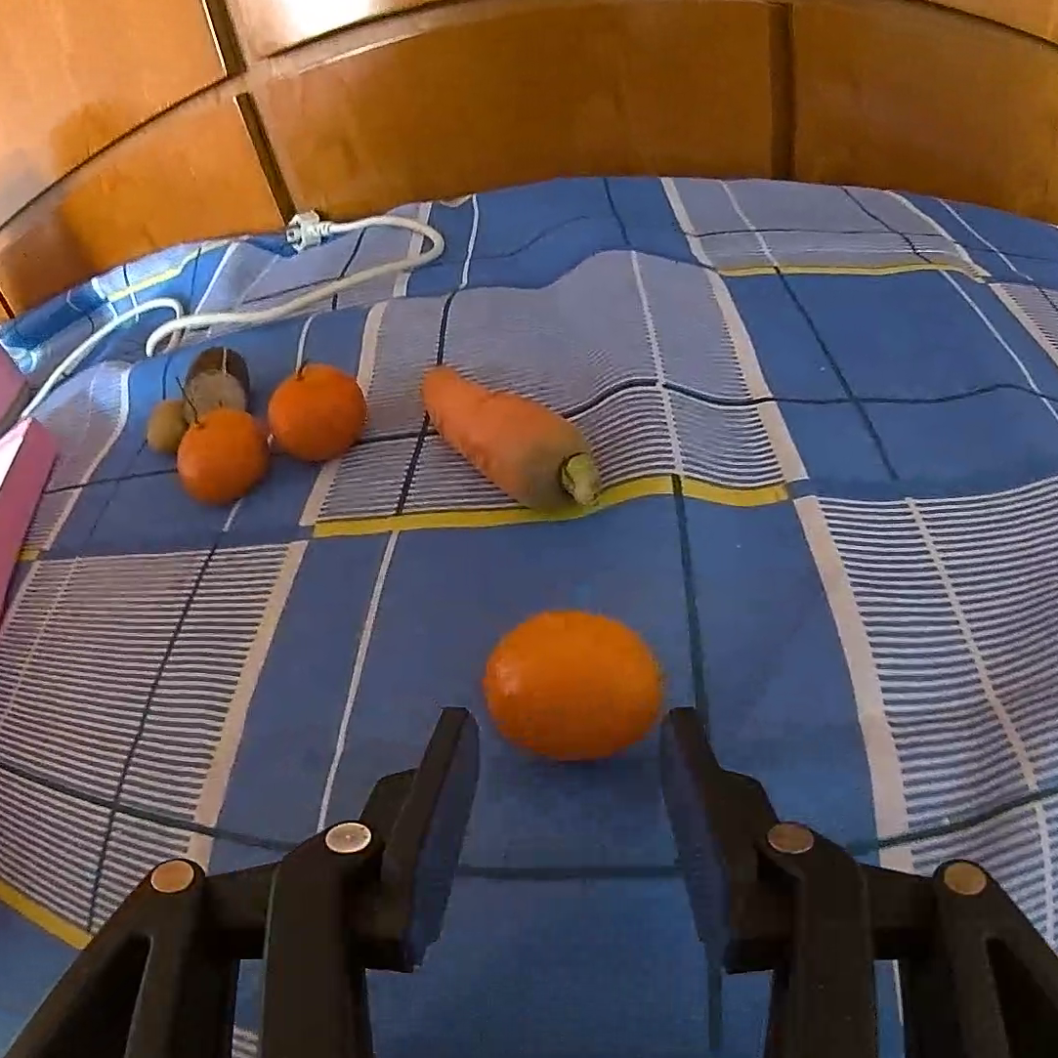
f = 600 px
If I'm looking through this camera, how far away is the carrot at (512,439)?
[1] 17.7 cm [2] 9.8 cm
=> [1]
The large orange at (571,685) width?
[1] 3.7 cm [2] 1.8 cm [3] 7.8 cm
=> [1]
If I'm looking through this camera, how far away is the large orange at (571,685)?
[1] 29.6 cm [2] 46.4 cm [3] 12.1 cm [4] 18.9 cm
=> [3]
